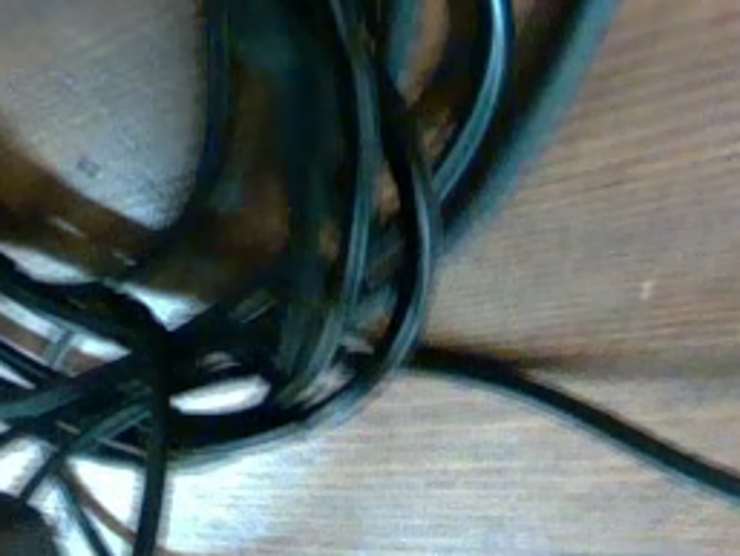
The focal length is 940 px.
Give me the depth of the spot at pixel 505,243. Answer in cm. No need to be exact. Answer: 11 cm
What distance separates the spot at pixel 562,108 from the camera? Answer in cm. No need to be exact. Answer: 10 cm
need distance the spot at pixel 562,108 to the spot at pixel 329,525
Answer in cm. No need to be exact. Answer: 8 cm
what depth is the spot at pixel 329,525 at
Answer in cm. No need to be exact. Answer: 15 cm
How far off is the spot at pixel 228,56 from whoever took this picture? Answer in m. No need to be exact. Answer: 0.11 m
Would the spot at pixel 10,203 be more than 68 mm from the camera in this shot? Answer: Yes
